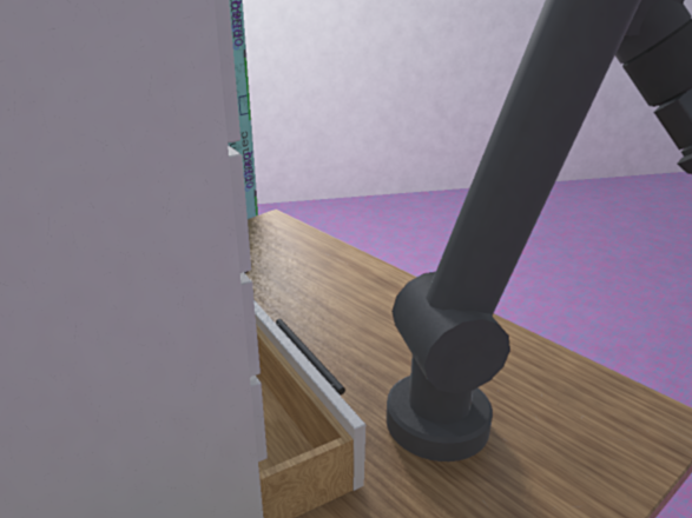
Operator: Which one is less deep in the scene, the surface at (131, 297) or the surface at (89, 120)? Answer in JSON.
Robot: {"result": "surface at (89, 120)"}
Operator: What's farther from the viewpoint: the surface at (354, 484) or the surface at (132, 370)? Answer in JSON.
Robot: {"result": "surface at (354, 484)"}
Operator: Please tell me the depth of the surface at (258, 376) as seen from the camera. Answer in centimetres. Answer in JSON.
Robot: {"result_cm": 73.6}
